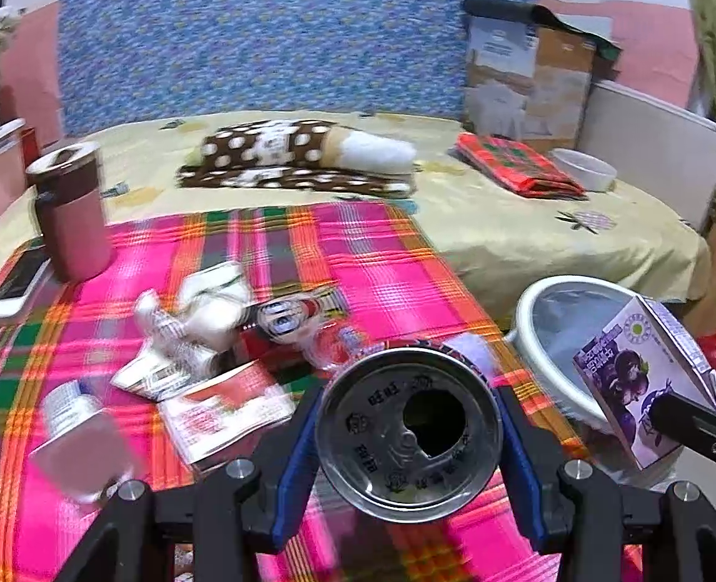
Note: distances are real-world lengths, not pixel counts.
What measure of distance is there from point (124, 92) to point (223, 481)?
153.0 cm

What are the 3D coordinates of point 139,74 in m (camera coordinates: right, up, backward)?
(-0.818, 0.770, -1.074)

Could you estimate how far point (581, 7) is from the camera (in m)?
1.106

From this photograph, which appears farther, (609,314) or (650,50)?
(650,50)

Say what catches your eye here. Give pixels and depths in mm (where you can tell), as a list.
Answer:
- flat red-and-white packet (224, 415): 210 mm
- small white container (79, 449)

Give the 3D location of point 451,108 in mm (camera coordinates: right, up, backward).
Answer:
(371, 763, -1445)

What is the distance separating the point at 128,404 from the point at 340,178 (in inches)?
24.59

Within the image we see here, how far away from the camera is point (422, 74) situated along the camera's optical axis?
4.382ft

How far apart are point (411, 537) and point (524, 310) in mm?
250

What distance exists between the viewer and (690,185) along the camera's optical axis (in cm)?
80.8

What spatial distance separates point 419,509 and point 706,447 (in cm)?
11.8

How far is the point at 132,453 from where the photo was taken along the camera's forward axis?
18.7cm

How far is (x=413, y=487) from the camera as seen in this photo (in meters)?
0.089

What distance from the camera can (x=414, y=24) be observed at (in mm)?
1205

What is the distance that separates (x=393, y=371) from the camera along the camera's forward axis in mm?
93

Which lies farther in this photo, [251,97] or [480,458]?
[251,97]

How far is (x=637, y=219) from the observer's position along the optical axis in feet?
2.764

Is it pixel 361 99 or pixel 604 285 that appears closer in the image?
pixel 604 285
